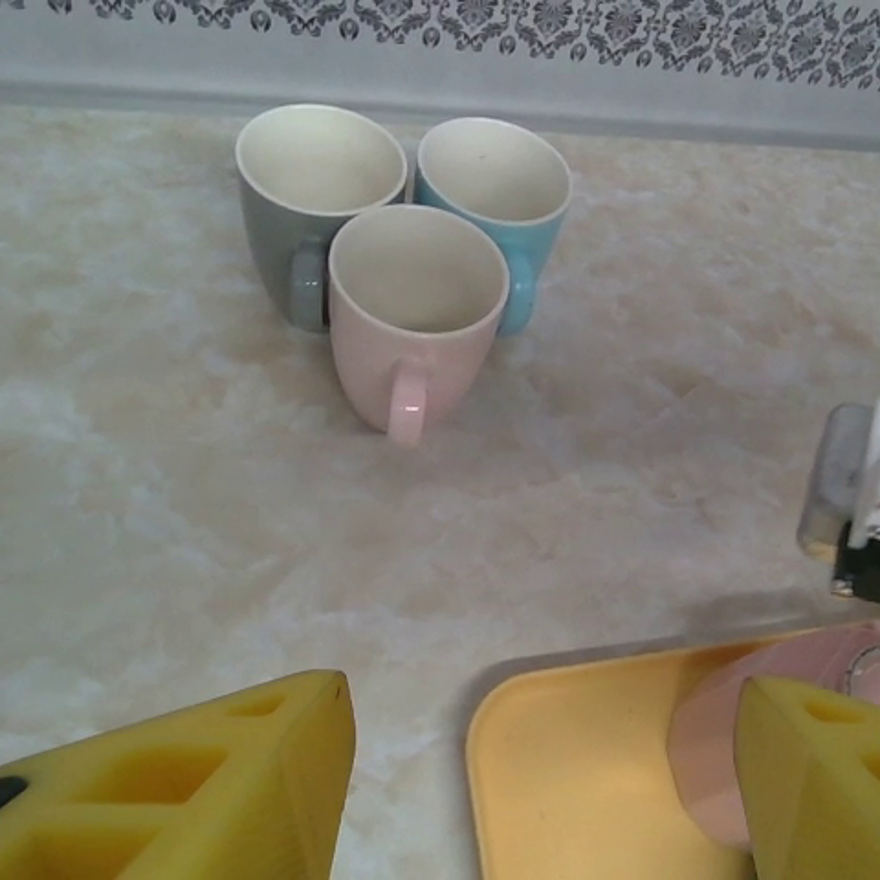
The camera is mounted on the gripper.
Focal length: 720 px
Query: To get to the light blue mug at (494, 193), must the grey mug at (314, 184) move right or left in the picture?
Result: right
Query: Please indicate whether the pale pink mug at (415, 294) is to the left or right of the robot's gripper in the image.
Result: left
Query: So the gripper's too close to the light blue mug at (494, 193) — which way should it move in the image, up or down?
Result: down
